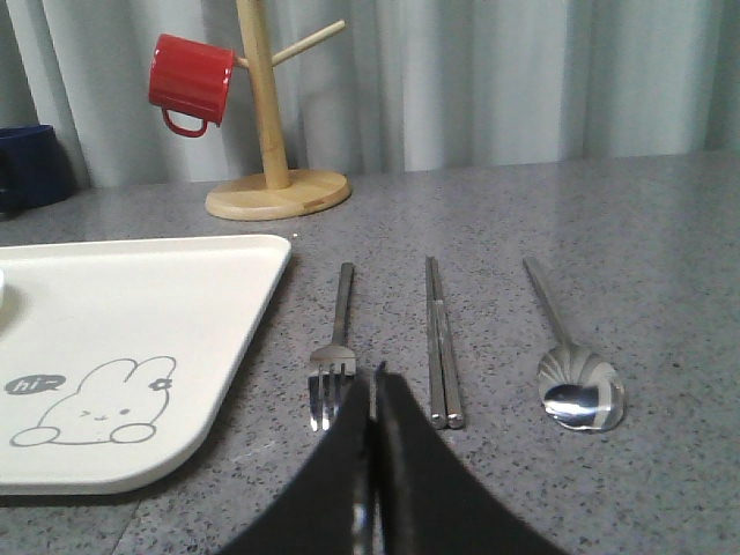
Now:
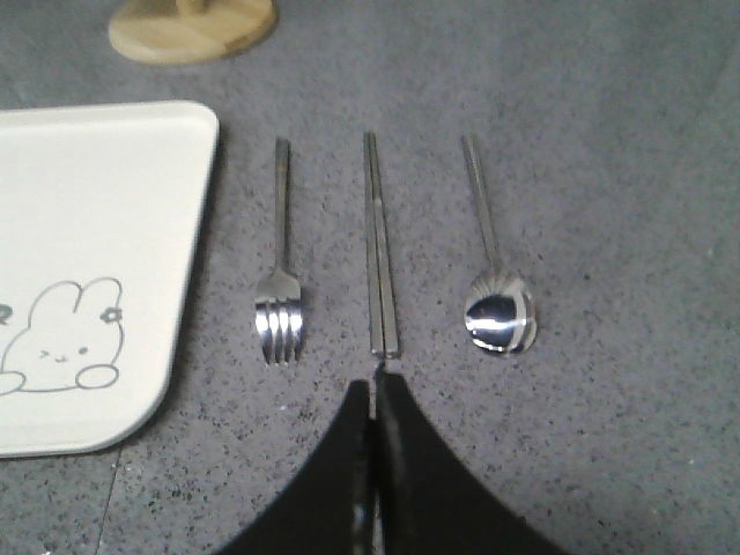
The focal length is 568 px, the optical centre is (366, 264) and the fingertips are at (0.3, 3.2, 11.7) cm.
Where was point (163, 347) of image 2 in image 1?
[205, 406]
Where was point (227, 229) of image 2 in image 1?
[287, 324]
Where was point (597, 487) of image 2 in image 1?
out of view
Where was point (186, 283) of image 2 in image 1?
[239, 358]
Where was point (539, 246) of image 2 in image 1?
[616, 340]
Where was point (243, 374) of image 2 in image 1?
[287, 438]
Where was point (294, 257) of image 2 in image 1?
[352, 344]
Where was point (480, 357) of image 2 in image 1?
[560, 432]
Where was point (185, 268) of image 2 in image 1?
[240, 346]
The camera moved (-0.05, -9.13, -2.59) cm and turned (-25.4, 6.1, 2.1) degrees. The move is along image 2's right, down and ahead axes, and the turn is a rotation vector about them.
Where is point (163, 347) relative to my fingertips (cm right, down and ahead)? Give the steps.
In image 1: (205, 406)
Lens distortion: small
With the camera's turn undone = (205, 406) rotated by (25.4, -6.1, -2.1) degrees = (140, 157)
Disparity in y = 157 - 347 = -190 px
Pixels from centre = 157 - 264 = -107 px
Depth = (focal length · move down - pixels from centre · move ahead) / disparity = (568 · (-9.13) - (-107) · (-2.59)) / (-190) = (-5185.84 - 277.13) / (-190) = -5462.97 / (-190) = 28.8 cm
Right of the camera = (x - centre x) · depth / focal length = (163 - 366) · 28.8 / 568 = -10.3 cm
Down from the camera = (y - centre y) · depth / focal length = (347 - 264) · 28.8 / 568 = 4.2 cm
From the fingertips = (right, down, depth) - fingertips = (-10.3, 4.2, 28.8) - (0.3, 3.2, 11.7) = (-10.6, 1.0, 17.1) cm
Would closing now pinch that exact spot? no
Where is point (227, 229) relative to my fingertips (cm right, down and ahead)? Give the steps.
In image 1: (287, 324)
Lens distortion: small
With the camera's turn undone = (287, 324) rotated by (25.4, -6.1, -2.1) degrees = (215, 67)
Disparity in y = 67 - 229 = -162 px
Pixels from centre = 67 - 264 = -197 px
Depth = (focal length · move down - pixels from centre · move ahead) / disparity = (568 · (-9.13) - (-197) · (-2.59)) / (-162) = (-5185.84 - 510.23) / (-162) = -5696.07 / (-162) = 35.2 cm
Right of the camera = (x - centre x) · depth / focal length = (227 - 366) · 35.2 / 568 = -8.6 cm
Down from the camera = (y - centre y) · depth / focal length = (229 - 264) · 35.2 / 568 = -2.2 cm
From the fingertips = (right, down, depth) - fingertips = (-8.6, -2.2, 35.2) - (0.3, 3.2, 11.7) = (-8.9, -5.4, 23.5) cm
Would closing now pinch that exact spot? no
